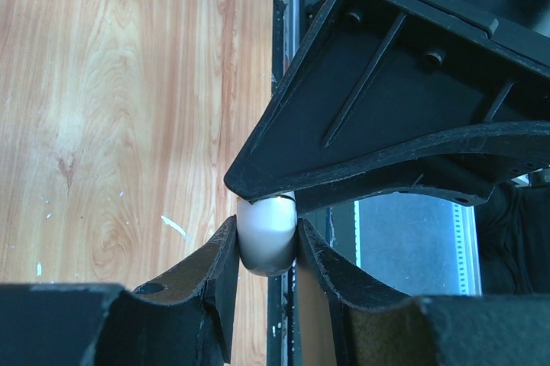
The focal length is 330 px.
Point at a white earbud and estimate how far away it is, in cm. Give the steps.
Location: (266, 219)
Opposite edges: (264, 199), (271, 276)
Apparent size = √((271 - 264)² + (276 - 199)²) = 77 px
Actual size ≈ 2.9 cm
Distance from the camera = focal length · actual size / apparent size = 330 · 2.9 / 77 = 12.4 cm
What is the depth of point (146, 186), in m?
0.292
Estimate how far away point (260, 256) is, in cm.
12.0
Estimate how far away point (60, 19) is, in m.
0.264
